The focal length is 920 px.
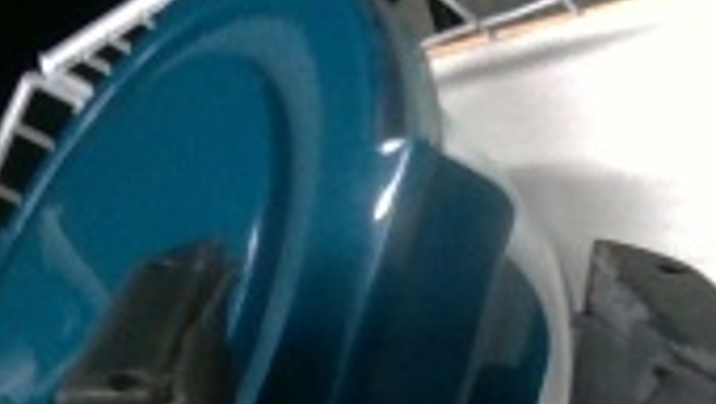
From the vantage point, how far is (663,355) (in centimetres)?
8.1

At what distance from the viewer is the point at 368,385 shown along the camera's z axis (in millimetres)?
99

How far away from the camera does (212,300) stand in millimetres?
91

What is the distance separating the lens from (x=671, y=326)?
0.082m

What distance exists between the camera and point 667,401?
80 mm
